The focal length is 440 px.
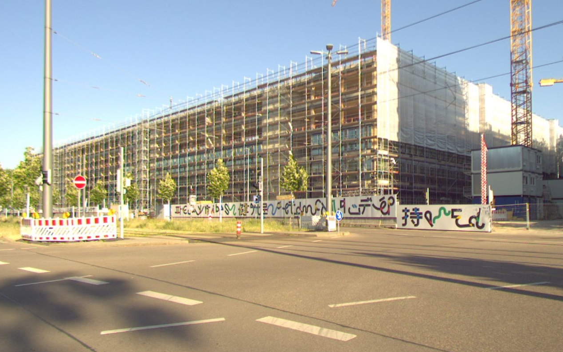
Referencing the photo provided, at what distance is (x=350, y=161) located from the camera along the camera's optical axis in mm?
56478

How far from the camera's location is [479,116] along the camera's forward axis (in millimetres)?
70149

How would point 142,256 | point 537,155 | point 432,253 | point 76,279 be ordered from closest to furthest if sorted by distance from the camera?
1. point 76,279
2. point 432,253
3. point 142,256
4. point 537,155

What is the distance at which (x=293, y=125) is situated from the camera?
67615 millimetres

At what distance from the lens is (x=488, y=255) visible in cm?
1237

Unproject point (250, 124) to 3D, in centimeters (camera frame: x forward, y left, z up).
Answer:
(7387, 489, 818)

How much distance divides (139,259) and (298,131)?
56.2 meters

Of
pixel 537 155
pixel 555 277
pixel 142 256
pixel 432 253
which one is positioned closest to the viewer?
pixel 555 277

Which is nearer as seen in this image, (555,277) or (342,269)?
(555,277)

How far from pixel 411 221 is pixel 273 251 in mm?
24951

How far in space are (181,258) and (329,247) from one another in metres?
5.54

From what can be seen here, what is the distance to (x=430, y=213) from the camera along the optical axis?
3560 centimetres

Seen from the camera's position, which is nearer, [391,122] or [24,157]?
[24,157]

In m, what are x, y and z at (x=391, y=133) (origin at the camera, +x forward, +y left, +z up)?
(53.44, -13.51, 5.09)

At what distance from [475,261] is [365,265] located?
9.82 ft

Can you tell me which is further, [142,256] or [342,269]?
[142,256]

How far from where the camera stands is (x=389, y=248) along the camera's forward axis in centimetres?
1547

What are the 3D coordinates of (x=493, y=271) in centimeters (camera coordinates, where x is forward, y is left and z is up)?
(885, -449, -196)

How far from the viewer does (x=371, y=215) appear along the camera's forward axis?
40892mm

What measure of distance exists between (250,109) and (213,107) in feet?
22.4

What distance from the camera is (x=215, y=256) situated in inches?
537

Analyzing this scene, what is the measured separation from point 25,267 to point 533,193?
52.9 m

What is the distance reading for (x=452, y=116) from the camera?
64302mm
